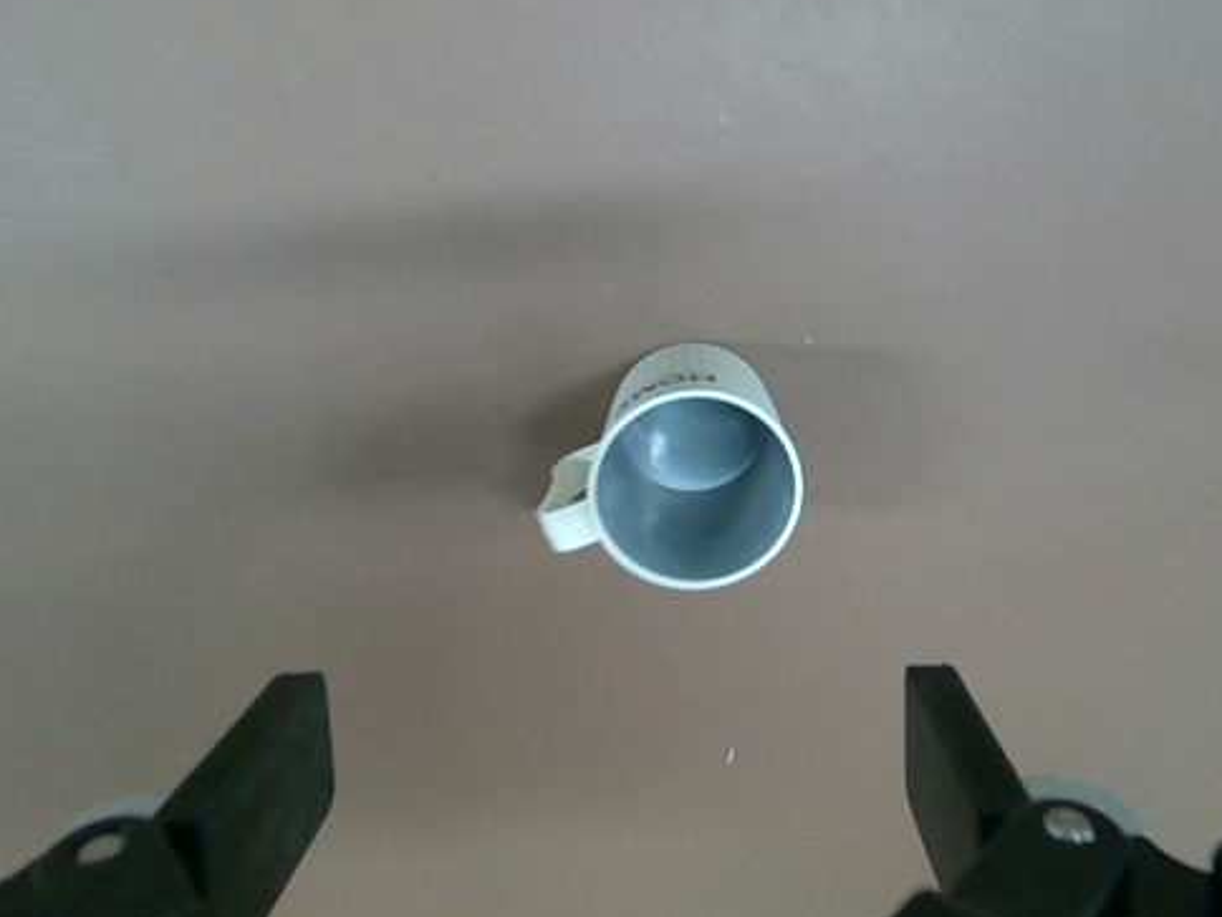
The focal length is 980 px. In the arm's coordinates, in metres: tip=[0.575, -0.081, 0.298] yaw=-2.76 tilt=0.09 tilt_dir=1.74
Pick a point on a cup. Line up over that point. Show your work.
Cup: pixel (688, 488)
Going straight down, the gripper lands at: (667, 328)
Offset right in the picture ≈ 0.009 m
Offset up in the picture ≈ -0.079 m
Picture right, in the arm's axes = (cos(yaw), sin(yaw)) = (cos(-2.76), sin(-2.76)) = (-0.928, -0.372)
Picture up, in the arm's axes = (-sin(yaw), cos(yaw)) = (0.372, -0.928)
Move = offset right * picture right + offset up * picture up = 0.009 * (-0.928, -0.372) + (-0.079) * (0.372, -0.928) = (-0.038, 0.070) m
New position = tip + move = (0.575, -0.081) + (-0.038, 0.070) = (0.537, -0.011) m
Length of the move = sqrt((-0.038)^2 + 0.070^2) = 0.080 m
Lined up before the move (within 0.02 m)? 0.080 >= 0.02, so no
